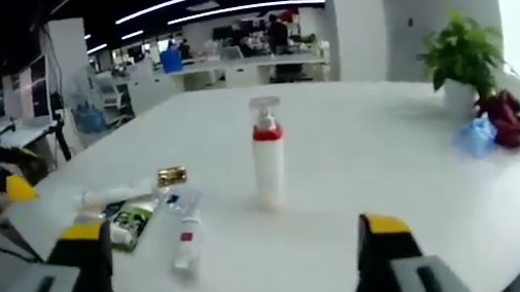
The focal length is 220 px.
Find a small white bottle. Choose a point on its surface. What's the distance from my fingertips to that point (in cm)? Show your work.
Where the fingertips would meet: pixel (251, 212), depth ≈ 12.8 cm
Small white bottle: pixel (267, 132), depth ≈ 27.0 cm
Forward = object depth - fingertip depth = 27.0 - 12.8 = 14.2 cm
Right of the fingertips ≈ 3.1 cm
Down from the fingertips ≈ -4.7 cm
Straight-line distance = sqrt(forward^2 + right^2 + down^2) = sqrt(14.2^2 + 3.1^2 + (-4.7)^2) = 15.3 cm
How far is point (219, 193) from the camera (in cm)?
36.7
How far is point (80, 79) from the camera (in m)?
3.35
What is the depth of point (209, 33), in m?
5.46
